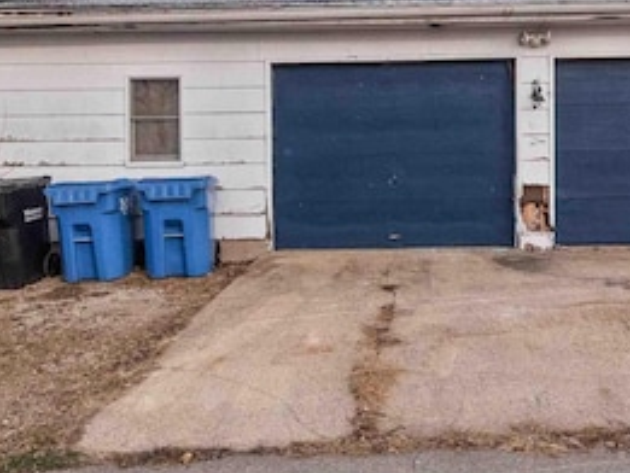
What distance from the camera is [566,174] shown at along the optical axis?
8.44 meters

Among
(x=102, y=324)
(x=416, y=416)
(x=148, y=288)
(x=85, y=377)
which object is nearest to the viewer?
(x=416, y=416)

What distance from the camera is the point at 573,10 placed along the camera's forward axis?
310 inches

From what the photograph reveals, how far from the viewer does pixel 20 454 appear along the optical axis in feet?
12.7

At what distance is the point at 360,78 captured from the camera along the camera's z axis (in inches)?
338

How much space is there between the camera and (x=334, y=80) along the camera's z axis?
862 centimetres

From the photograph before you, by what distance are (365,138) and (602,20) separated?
2900 millimetres

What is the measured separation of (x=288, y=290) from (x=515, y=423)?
3409mm

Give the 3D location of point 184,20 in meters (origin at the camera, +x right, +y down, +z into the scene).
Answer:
(-1.38, -2.33, 8.21)

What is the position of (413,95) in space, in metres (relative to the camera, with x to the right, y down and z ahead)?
(1.13, -1.61, 8.53)

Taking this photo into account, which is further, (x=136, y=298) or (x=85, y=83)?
(x=85, y=83)

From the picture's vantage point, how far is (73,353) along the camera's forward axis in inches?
217

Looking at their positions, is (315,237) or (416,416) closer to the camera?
(416,416)

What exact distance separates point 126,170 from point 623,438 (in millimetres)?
6434

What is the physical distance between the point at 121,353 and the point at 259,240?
3.41m

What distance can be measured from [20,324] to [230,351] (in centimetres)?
204

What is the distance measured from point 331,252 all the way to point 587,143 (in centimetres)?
313

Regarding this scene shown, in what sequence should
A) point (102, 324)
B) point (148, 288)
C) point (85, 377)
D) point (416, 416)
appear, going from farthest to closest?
point (148, 288) → point (102, 324) → point (85, 377) → point (416, 416)

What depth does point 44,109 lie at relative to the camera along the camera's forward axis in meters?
8.72

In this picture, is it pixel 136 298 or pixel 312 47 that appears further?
pixel 312 47

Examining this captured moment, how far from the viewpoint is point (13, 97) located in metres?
8.73

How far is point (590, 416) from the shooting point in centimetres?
394

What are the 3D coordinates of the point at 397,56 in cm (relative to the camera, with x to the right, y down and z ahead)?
(93, -203, 846)
